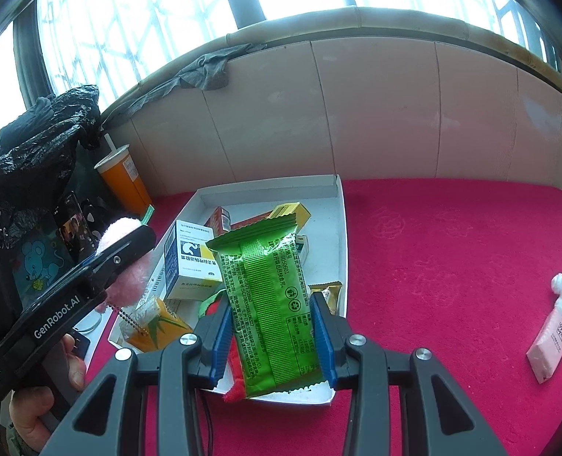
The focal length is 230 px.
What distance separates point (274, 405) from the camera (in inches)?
6.19

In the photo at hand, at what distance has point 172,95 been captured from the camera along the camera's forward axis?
337 millimetres

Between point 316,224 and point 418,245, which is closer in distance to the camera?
point 418,245

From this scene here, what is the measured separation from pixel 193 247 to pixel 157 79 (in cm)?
36.3

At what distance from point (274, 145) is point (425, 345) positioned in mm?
370

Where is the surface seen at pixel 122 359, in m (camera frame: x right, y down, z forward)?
(-0.057, 0.047, 0.056)

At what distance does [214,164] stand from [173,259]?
0.872 feet

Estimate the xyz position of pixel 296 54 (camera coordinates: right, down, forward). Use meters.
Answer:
(0.026, -0.263, 0.268)

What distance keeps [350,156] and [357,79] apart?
0.136 metres

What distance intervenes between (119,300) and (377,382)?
0.152m

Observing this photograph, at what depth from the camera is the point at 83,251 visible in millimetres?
299

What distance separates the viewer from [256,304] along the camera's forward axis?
0.104 m

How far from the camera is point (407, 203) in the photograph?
1.029ft

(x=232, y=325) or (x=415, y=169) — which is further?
(x=415, y=169)

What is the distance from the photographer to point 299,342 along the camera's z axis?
0.327 feet

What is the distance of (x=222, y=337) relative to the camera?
0.270ft

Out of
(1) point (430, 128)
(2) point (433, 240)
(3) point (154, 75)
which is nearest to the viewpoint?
(2) point (433, 240)

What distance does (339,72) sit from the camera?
27.6 centimetres

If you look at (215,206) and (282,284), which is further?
(215,206)

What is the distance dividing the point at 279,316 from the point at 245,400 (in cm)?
13.6

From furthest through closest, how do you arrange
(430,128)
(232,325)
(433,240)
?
(430,128), (433,240), (232,325)

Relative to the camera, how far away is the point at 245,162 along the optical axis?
419mm

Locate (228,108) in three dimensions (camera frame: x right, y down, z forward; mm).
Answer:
(-88, -209, 348)
